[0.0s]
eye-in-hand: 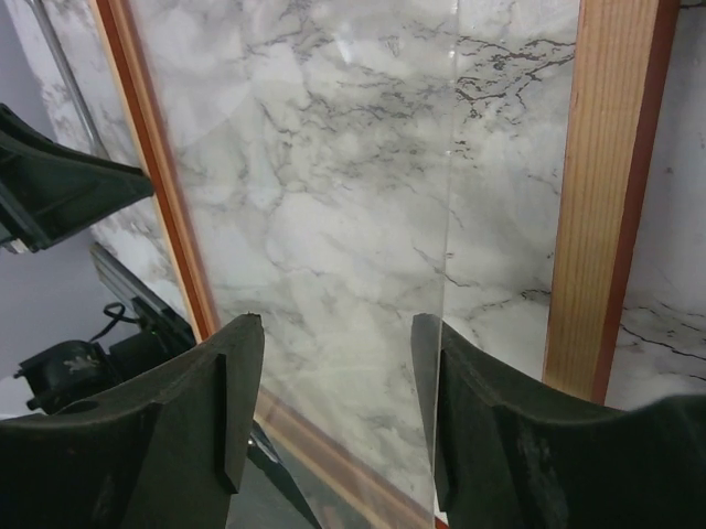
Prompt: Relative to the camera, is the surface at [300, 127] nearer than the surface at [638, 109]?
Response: No

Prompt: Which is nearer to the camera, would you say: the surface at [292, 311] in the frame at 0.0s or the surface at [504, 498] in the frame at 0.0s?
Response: The surface at [504, 498] in the frame at 0.0s

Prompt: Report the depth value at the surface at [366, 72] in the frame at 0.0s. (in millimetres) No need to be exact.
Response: 167 mm

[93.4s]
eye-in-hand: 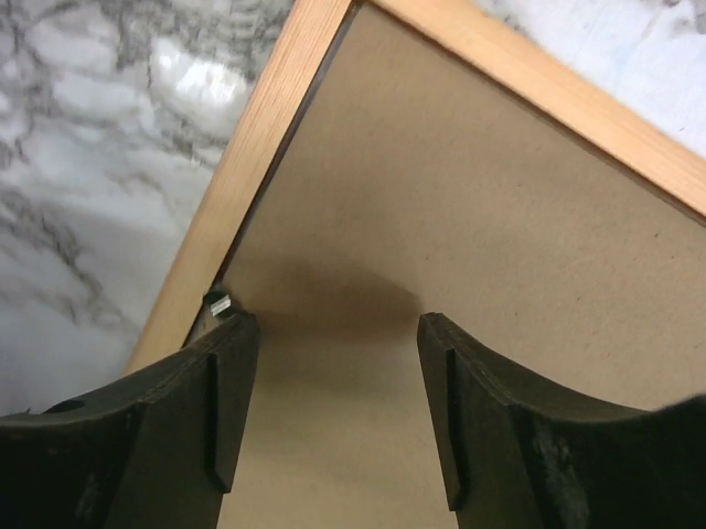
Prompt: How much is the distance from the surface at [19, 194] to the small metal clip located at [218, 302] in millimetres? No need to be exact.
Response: 80 mm

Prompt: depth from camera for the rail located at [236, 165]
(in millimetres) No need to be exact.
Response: 139 mm

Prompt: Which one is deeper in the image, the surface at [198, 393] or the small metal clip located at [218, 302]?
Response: The small metal clip located at [218, 302]

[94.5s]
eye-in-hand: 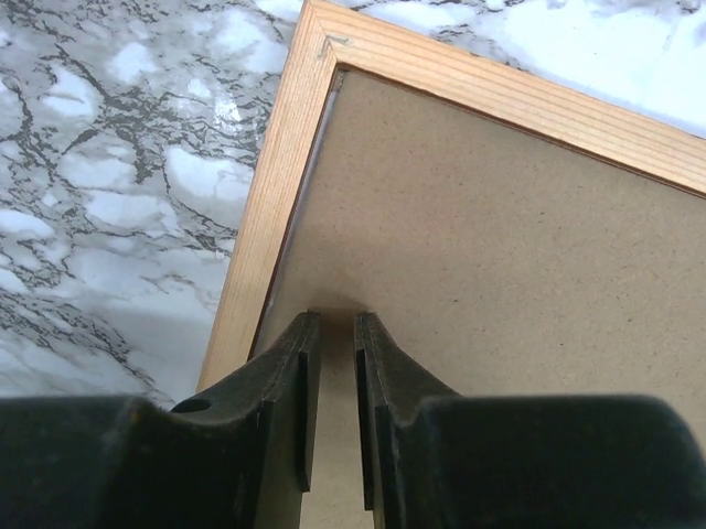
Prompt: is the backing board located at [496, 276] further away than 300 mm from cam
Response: No

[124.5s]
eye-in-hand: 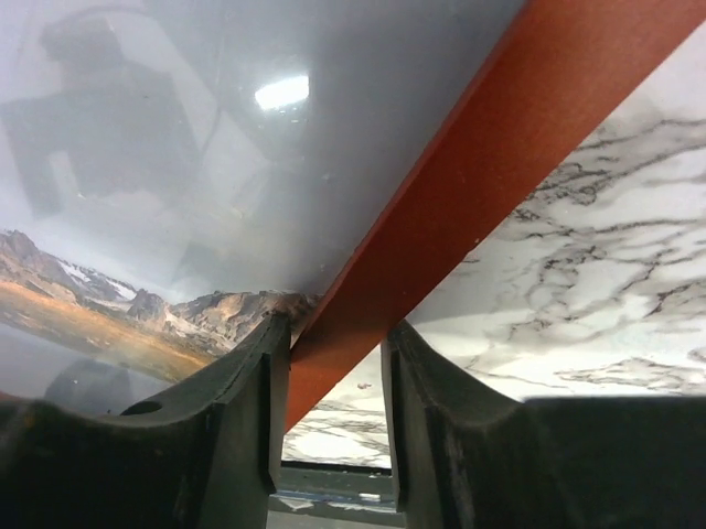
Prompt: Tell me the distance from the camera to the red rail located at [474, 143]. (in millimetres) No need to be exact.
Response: 86 mm

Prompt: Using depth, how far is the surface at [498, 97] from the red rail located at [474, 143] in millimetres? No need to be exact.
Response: 10 mm

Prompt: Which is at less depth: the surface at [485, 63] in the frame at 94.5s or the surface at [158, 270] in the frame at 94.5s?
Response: The surface at [485, 63] in the frame at 94.5s

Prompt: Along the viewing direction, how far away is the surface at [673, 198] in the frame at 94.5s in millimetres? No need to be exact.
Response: 137 mm

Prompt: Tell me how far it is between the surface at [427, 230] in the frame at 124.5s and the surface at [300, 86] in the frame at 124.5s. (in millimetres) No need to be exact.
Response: 43 mm

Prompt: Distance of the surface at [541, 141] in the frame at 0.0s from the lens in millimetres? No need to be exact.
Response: 130 mm

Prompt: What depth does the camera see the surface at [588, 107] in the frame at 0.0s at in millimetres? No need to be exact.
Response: 100 mm

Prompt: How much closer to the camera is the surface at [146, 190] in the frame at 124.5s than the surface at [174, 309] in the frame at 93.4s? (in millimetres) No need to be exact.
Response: 28 mm

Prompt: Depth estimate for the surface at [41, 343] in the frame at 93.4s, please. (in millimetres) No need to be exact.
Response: 165 mm

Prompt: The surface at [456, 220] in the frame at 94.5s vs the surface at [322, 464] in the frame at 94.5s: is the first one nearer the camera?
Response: Yes

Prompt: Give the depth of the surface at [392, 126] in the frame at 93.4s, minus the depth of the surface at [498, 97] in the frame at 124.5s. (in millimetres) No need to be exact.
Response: 60 mm

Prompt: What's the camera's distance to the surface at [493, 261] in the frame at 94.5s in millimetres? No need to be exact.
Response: 143 mm

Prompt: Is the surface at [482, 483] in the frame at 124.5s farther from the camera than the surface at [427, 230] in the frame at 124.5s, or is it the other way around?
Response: The surface at [427, 230] in the frame at 124.5s

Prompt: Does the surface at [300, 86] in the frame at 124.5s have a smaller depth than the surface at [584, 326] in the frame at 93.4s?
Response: Yes

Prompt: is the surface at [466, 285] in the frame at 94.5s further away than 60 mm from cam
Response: Yes

